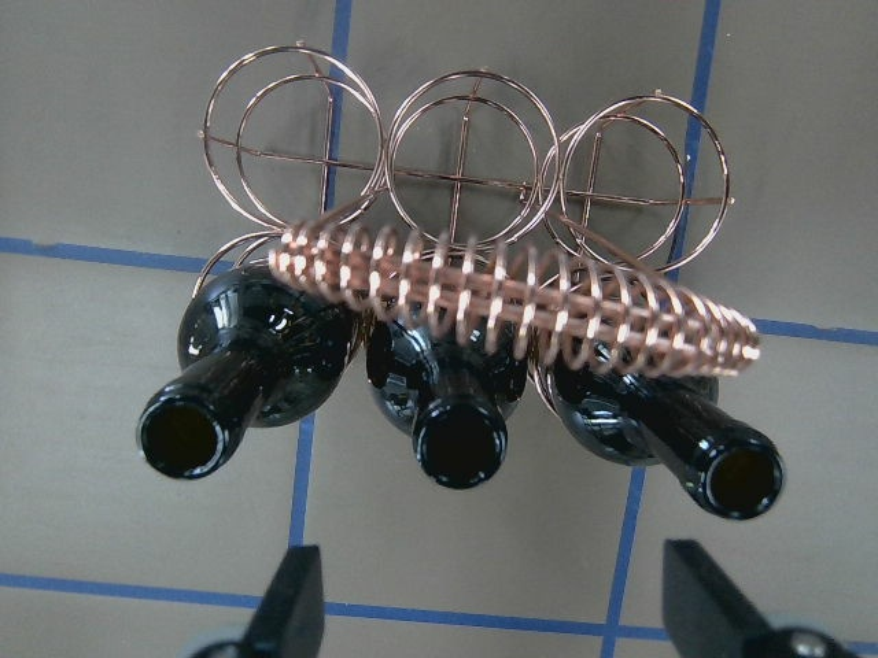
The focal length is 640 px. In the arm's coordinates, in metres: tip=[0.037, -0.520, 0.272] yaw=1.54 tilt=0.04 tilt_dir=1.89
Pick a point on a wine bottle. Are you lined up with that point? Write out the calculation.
Wine bottle: at (264, 348)
Spot straight below the gripper: (444, 373)
Error right in the picture ≈ -0.075 m
Error up in the picture ≈ 0.044 m
Picture right, in the arm's axes = (cos(yaw), sin(yaw)) = (cos(1.54), sin(1.54)) = (0.031, 1.000)
Picture up, in the arm's axes = (-sin(yaw), cos(yaw)) = (-1.000, 0.031)
Move = error right × picture right + error up × picture up = -0.075 × (0.031, 1.000) + 0.044 × (-1.000, 0.031) = (-0.046, -0.074) m
New position = tip + move = (0.037, -0.520) + (-0.046, -0.074) = (-0.009, -0.594) m
Length of the move = √((-0.046)² + (-0.074)²) = 0.087 m
Lined up (within 0.02 m)? 0.087 ≥ 0.02, so no
